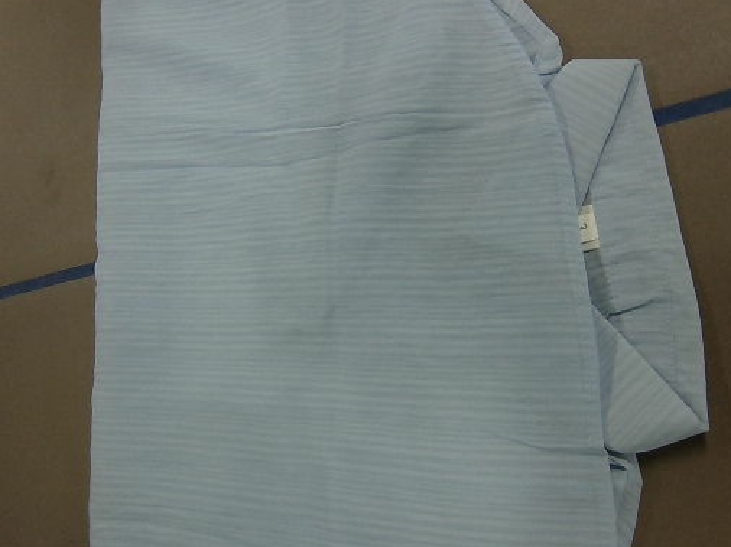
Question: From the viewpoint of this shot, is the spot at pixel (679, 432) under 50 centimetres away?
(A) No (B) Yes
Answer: (B)

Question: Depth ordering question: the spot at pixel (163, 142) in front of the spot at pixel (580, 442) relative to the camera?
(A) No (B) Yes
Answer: (A)

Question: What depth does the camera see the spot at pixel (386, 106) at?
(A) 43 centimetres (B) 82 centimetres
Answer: (A)

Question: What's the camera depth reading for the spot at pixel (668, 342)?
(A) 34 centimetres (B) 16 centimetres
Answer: (A)

